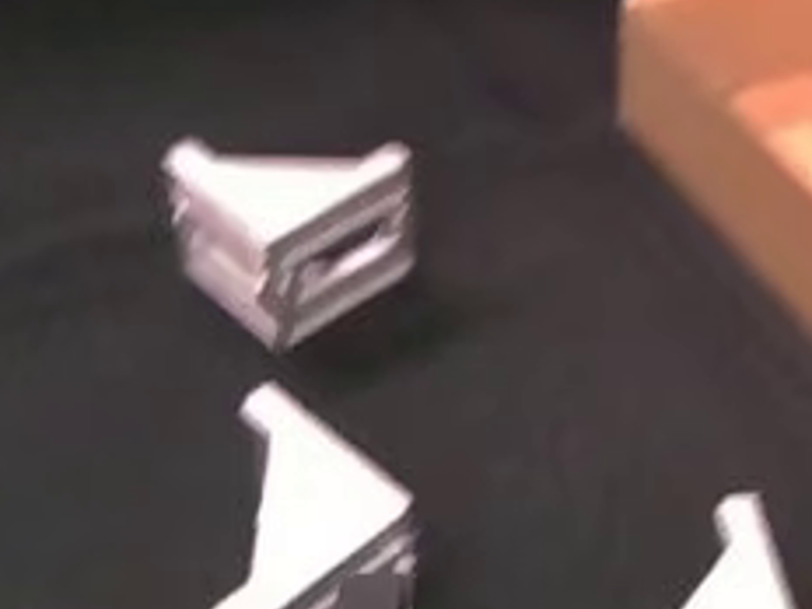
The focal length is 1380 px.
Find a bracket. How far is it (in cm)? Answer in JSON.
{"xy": [292, 243], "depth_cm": 29.5}
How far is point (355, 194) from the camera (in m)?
0.304
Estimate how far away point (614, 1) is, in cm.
44.1
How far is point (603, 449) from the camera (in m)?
0.289
